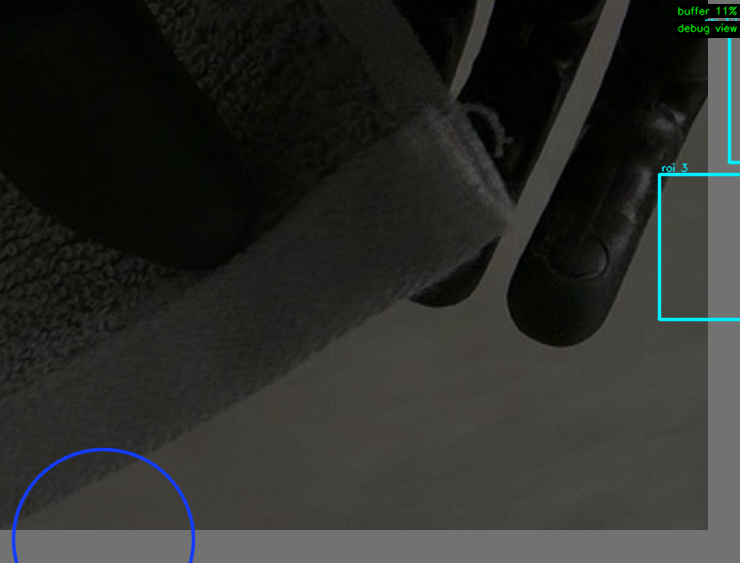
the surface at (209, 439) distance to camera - 34.3 centimetres.
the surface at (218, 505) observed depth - 34.3 centimetres.
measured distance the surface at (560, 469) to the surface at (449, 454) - 5.5 centimetres.
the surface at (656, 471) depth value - 36.8 centimetres.
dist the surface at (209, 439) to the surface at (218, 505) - 3.1 centimetres.
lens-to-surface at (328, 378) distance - 34.8 centimetres.
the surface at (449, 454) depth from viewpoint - 35.5 centimetres.
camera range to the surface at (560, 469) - 36.2 centimetres.
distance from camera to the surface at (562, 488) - 36.3 centimetres.
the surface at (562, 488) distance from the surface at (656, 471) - 4.7 centimetres.
